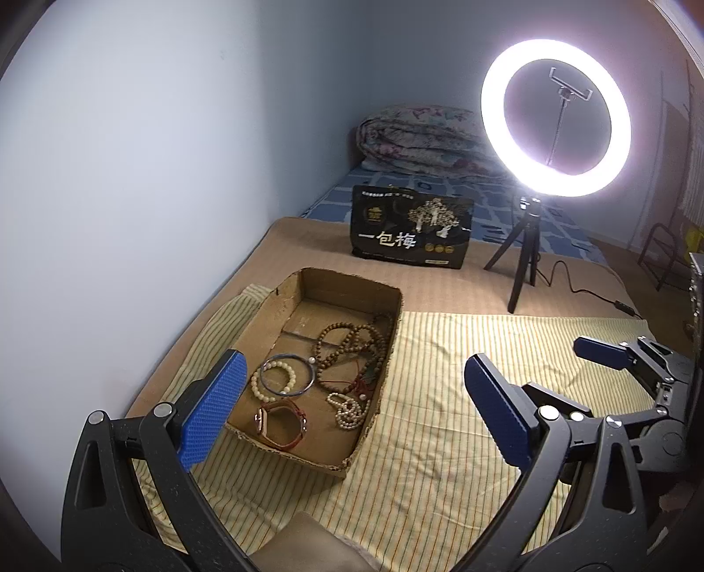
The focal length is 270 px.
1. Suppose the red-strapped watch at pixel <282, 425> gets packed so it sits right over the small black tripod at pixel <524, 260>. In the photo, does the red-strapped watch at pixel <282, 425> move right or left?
right
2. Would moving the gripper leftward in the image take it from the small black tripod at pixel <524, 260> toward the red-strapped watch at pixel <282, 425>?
yes
